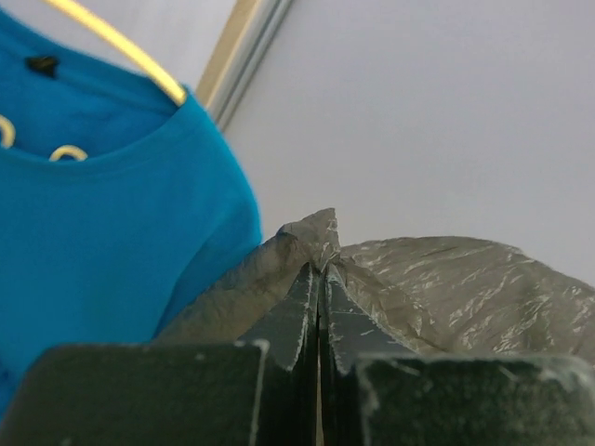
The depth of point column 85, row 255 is 0.336 meters.
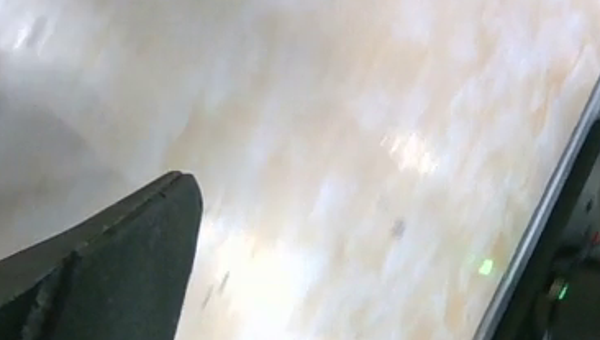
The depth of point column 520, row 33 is 0.280 meters.
